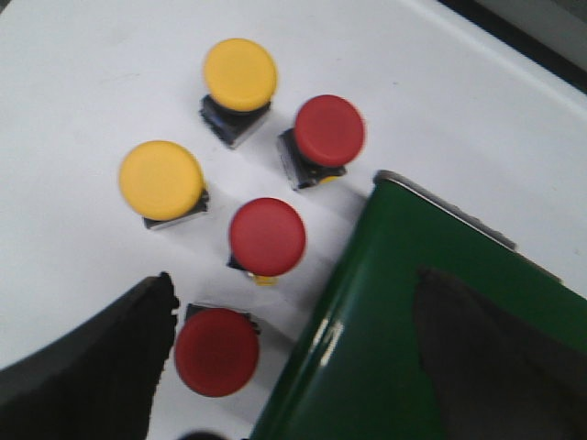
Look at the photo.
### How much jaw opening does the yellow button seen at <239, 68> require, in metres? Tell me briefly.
About 0.036 m.

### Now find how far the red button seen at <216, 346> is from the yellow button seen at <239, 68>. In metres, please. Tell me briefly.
Best guess: 0.135 m.

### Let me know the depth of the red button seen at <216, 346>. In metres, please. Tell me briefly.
0.204 m.

